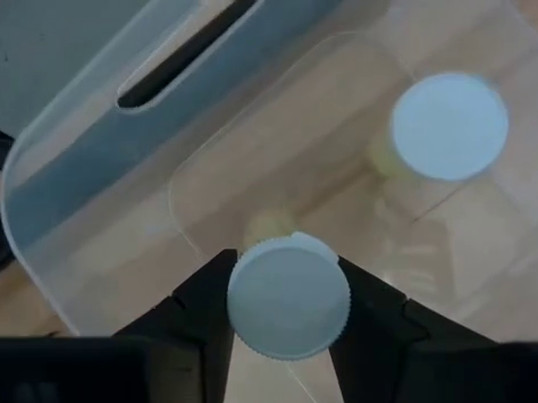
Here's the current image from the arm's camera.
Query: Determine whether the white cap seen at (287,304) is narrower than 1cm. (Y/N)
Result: N
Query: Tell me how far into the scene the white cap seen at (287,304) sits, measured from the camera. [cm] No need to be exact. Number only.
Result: 8
